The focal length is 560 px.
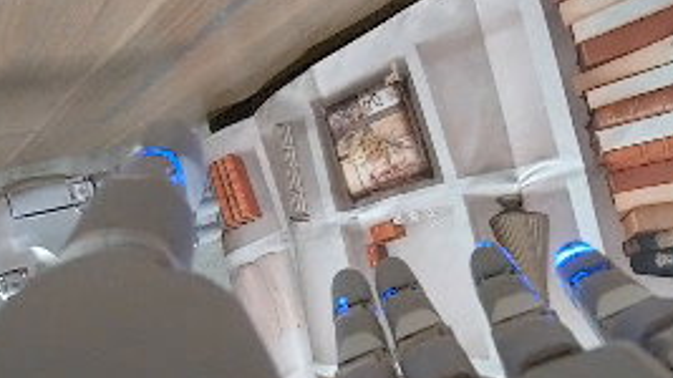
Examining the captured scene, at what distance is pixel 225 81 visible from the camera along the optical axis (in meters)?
0.765

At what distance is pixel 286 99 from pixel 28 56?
0.380 m

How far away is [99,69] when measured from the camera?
53.9cm

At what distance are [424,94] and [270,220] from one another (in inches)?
13.81

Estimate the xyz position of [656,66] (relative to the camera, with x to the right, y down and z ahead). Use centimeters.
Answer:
(25.0, -8.6, 46.2)

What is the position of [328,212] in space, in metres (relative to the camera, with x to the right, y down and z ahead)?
(-0.012, 0.033, 0.769)

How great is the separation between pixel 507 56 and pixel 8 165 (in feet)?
2.366

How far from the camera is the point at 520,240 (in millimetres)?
573

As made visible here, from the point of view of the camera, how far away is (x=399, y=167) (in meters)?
0.681

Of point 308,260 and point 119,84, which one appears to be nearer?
point 119,84

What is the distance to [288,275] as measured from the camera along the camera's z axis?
871 millimetres

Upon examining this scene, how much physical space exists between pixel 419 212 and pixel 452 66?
16.4 centimetres

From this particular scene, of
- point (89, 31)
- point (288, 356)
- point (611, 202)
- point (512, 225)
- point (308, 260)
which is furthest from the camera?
point (288, 356)

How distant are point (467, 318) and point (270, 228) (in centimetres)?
35.5

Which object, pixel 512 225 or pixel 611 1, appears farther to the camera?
pixel 512 225

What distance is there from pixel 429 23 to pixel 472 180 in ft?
0.514

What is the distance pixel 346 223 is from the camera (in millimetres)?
750

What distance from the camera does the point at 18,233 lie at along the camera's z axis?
455 millimetres

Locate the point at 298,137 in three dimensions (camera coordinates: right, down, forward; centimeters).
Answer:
(-5.5, -6.3, 78.4)

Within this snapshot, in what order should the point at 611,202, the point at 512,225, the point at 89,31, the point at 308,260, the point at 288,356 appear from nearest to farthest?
1. the point at 89,31
2. the point at 611,202
3. the point at 512,225
4. the point at 308,260
5. the point at 288,356

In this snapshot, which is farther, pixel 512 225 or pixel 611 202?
pixel 512 225

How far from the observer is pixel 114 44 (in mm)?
486

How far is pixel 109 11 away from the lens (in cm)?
41.4
